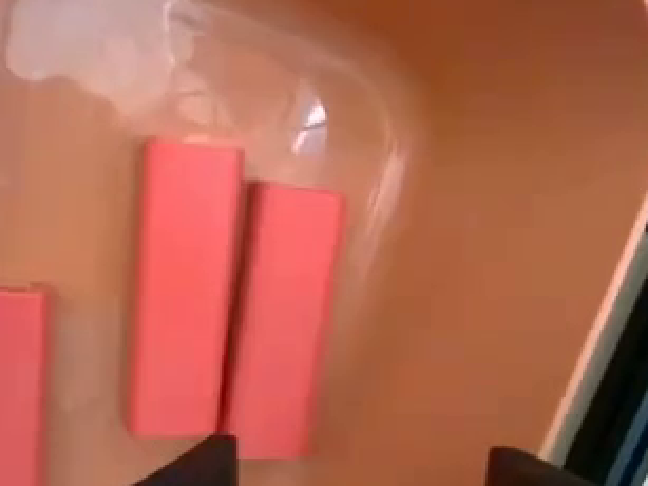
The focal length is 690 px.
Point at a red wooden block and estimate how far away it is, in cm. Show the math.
Location: (195, 172)
Edge pixels: (174, 435), (195, 144)
Span in pixels = sqrt((195 - 174)**2 + (435 - 144)**2) = 292 px
Actual span ~ 7.1 cm
Depth = focal length * actual span / span in pixels = 690 * 7.1 / 292 = 16.8 cm
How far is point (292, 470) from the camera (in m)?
0.209
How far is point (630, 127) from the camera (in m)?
0.137
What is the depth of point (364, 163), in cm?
19.6
